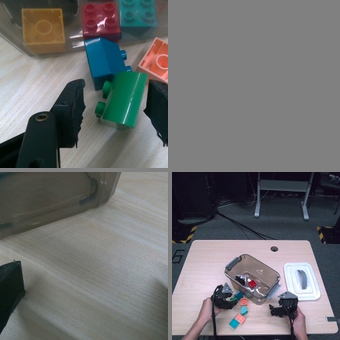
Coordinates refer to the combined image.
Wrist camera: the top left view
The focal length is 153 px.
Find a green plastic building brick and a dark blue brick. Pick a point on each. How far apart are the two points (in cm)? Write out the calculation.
Green plastic building brick: pixel (122, 101), depth ~ 9.0 cm
Dark blue brick: pixel (105, 61), depth ~ 11.0 cm
Difference across the image ~ 2.9 cm
Depth difference = 11.0 - 9.0 = 2.0 cm
Distance = sqrt(difference across the image**2 + depth difference**2) = sqrt(2.9**2 + 2.0**2) = 3.5 cm
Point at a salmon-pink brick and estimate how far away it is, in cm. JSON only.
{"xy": [165, 61], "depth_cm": 12.4}
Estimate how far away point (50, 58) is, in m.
0.15
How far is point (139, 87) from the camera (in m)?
0.09
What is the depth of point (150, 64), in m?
0.12
